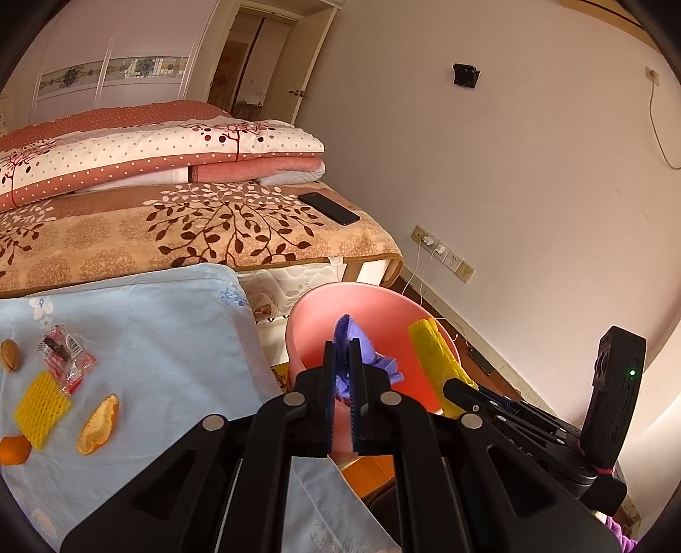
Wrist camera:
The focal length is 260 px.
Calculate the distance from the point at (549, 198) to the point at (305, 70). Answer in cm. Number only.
237.6
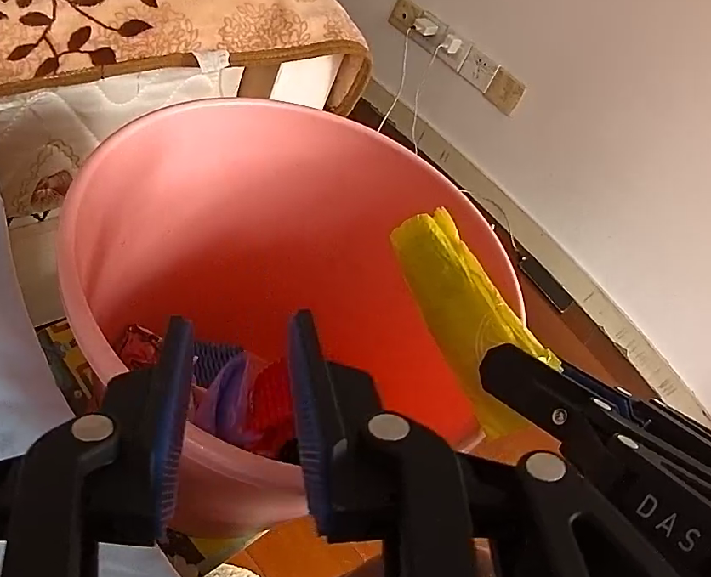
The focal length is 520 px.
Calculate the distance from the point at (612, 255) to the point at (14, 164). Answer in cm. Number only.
123.5
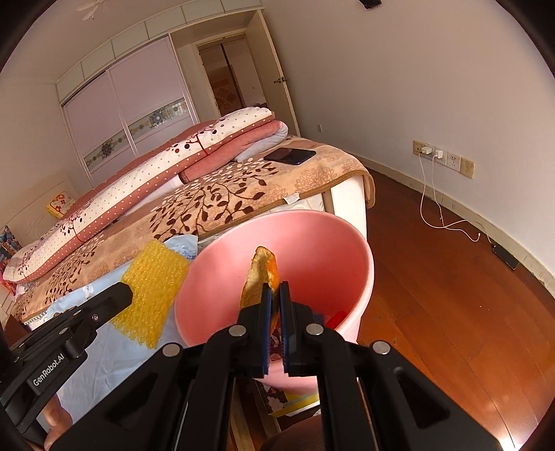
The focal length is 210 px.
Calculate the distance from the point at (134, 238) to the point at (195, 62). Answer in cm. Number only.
305.8
